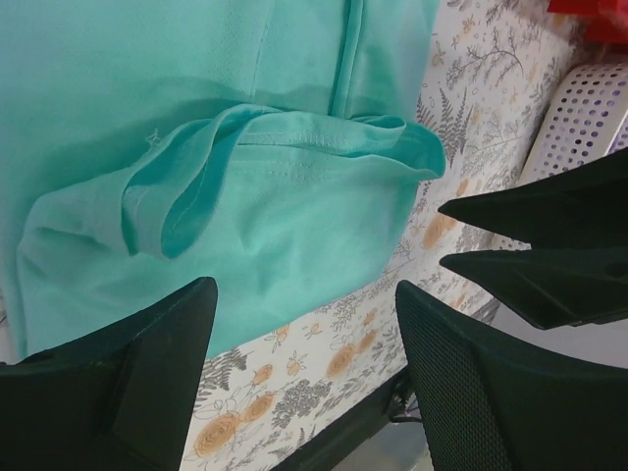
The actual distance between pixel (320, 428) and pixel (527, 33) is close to 466 mm.
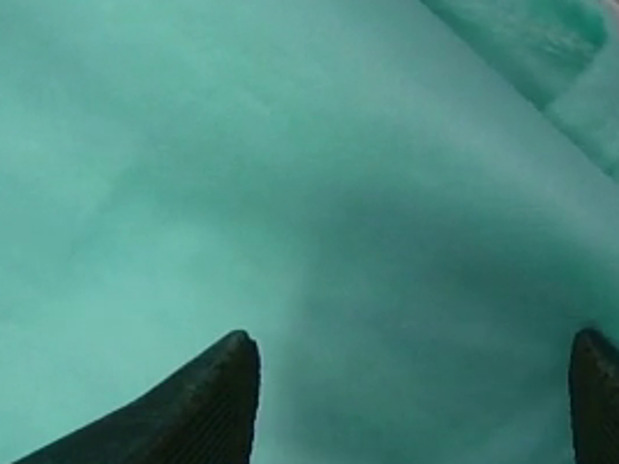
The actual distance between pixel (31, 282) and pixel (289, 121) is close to 78 mm.
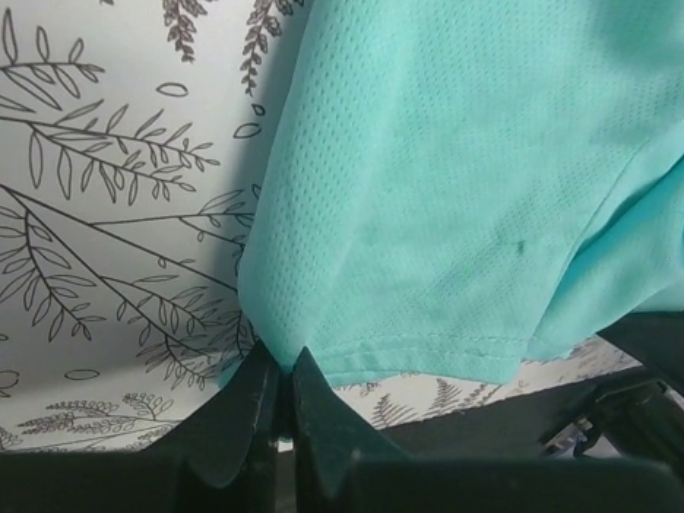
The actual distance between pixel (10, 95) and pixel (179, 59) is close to 24 mm.
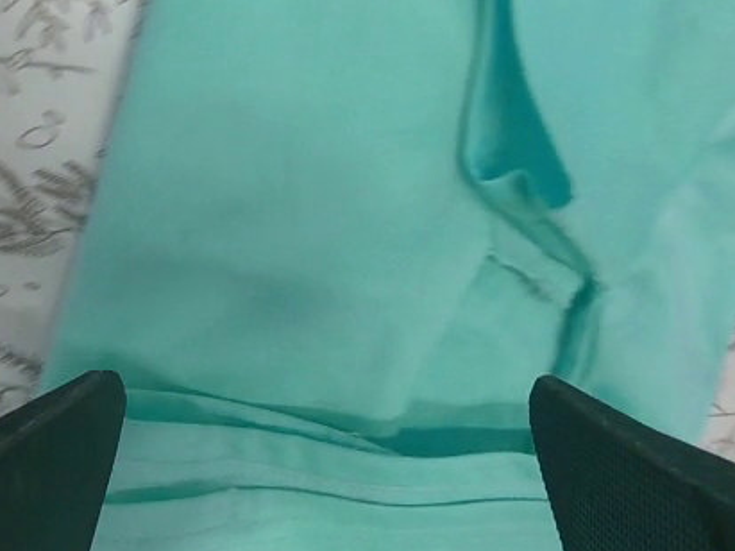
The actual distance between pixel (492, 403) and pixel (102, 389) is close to 146 mm.
